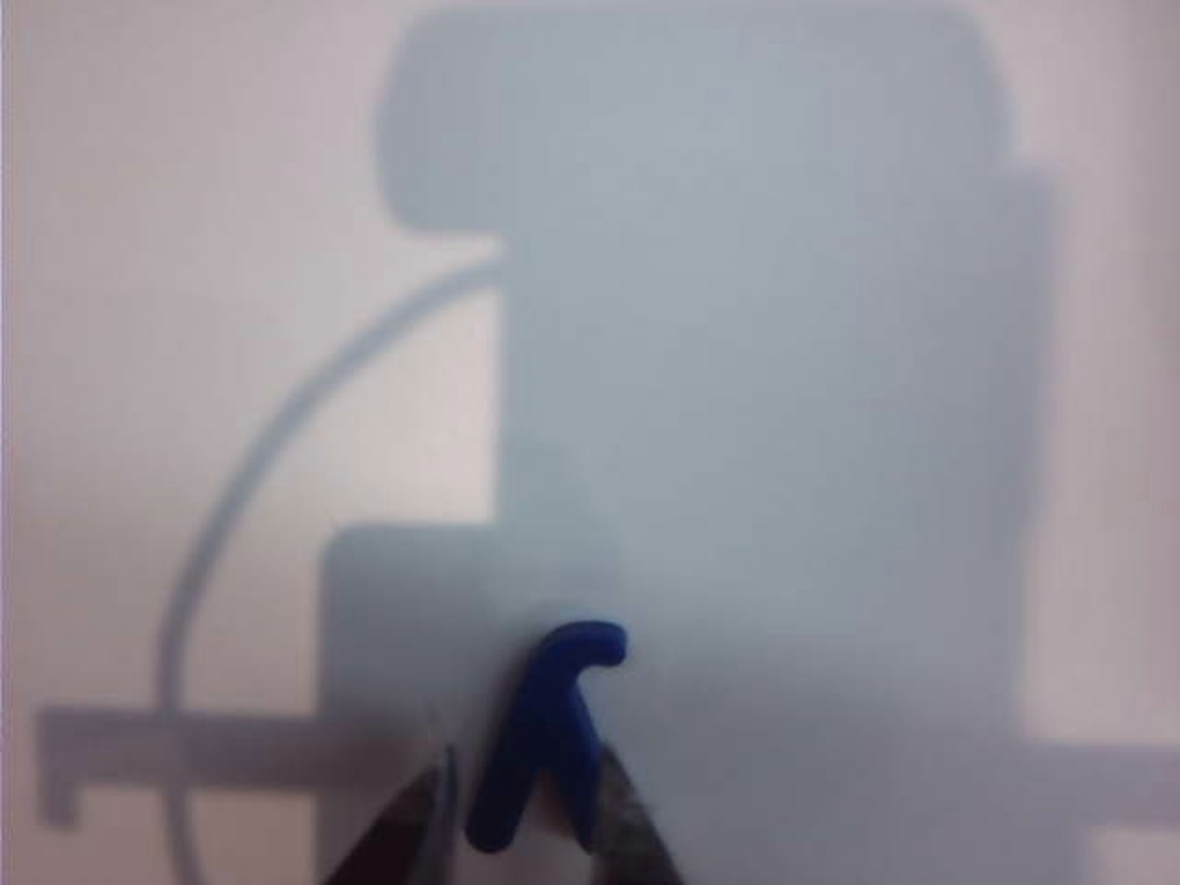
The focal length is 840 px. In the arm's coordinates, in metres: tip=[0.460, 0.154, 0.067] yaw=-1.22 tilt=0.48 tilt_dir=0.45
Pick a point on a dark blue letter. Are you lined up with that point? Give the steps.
Dark blue letter: at (548, 729)
Where the gripper would land: (549, 686)
Gap right in the picture ≈ 0.000 m
Gap up in the picture ≈ -0.006 m
Picture right, in the arm's axes = (cos(yaw), sin(yaw)) = (cos(-1.22), sin(-1.22)) = (0.344, -0.939)
Picture up, in the arm's axes = (-sin(yaw), cos(yaw)) = (0.939, 0.344)
Move = gap right × picture right + gap up × picture up = 0.000 × (0.344, -0.939) + (-0.006) × (0.939, 0.344) = (-0.006, -0.002) m
Goal = tip + move = (0.460, 0.154) + (-0.006, -0.002) = (0.454, 0.152) m
Length of the move = √((-0.006)² + (-0.002)²) = 0.006 m
Lined up (within 0.02 m)? 0.006 < 0.02, so yes
